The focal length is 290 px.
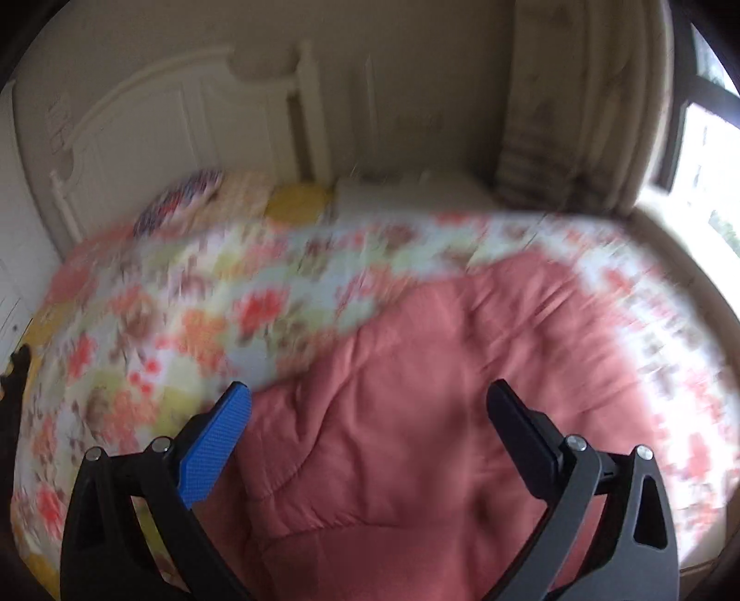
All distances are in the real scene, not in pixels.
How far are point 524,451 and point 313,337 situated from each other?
0.831 ft

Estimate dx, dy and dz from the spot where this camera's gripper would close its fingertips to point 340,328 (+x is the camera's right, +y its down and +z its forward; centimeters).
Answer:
(-3.0, -1.0, 17.7)

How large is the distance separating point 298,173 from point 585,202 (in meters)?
0.99

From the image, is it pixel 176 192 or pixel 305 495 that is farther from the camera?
pixel 176 192

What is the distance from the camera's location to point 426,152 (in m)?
1.00

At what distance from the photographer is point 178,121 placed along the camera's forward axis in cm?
74.3

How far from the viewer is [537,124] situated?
2.086 feet

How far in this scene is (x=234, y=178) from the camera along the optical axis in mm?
883

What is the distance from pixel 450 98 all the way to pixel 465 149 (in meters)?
0.23

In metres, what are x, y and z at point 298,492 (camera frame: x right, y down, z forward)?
(-0.040, 0.108, 0.135)

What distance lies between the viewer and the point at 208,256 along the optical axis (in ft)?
1.22

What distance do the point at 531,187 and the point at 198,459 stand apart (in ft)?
3.27

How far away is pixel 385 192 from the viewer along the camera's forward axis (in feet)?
2.93

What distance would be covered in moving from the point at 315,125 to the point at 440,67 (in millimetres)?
525

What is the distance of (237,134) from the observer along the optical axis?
33.22 inches

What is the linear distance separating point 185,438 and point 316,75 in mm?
1062

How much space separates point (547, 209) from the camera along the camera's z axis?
2.439ft

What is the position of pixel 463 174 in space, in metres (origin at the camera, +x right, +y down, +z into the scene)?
(0.374, -0.512, 0.991)

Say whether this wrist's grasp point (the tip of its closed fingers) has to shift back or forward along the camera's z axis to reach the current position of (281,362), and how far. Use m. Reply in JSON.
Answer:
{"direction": "forward", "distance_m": 0.149}

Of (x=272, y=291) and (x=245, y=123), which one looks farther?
(x=245, y=123)

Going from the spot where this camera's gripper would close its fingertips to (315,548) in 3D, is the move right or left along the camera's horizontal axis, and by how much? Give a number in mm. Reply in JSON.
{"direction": "left", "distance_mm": 29}

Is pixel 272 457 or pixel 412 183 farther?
pixel 412 183

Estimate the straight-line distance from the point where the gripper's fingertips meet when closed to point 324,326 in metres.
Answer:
0.19

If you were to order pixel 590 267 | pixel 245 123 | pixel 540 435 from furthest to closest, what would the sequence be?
pixel 245 123 → pixel 590 267 → pixel 540 435

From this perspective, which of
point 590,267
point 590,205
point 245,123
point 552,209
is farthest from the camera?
point 245,123

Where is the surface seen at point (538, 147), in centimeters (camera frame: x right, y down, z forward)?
(53.7, -49.5, 67.7)

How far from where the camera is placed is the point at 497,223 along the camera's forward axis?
43.8 centimetres
